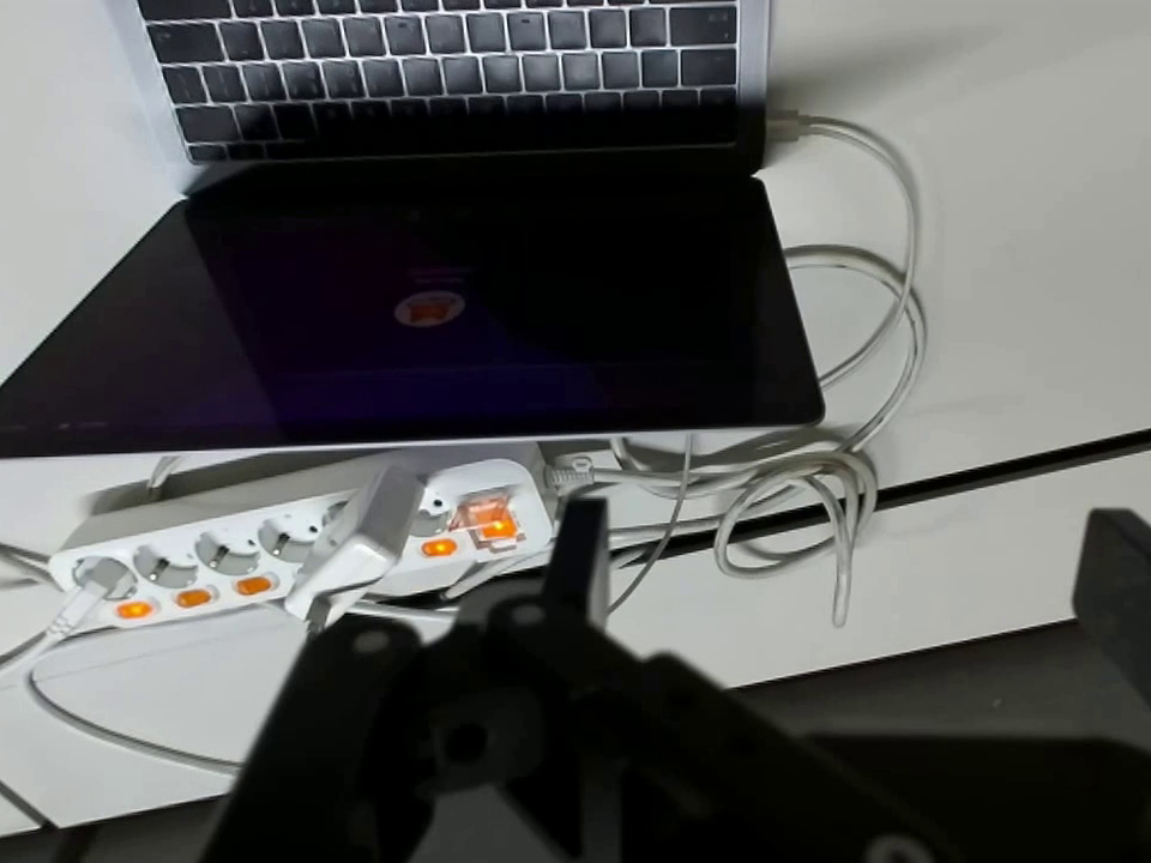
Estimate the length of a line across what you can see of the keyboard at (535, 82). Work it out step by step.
True span ≈ 27.6 cm
Opposite edges: (164, 82), (739, 82)
Apparent span = 739 - 164 = 575 px
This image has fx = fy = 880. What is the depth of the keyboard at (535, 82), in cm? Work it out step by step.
Distance = focal length · true span / apparent span = 880 · 27.6 / 575 = 42.2 cm
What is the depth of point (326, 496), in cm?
53.1
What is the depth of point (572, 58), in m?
0.422
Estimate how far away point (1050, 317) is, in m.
0.529
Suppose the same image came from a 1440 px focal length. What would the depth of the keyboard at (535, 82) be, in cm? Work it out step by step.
Distance = focal length · true span / apparent span = 1440 · 27.6 / 575 = 69.1 cm
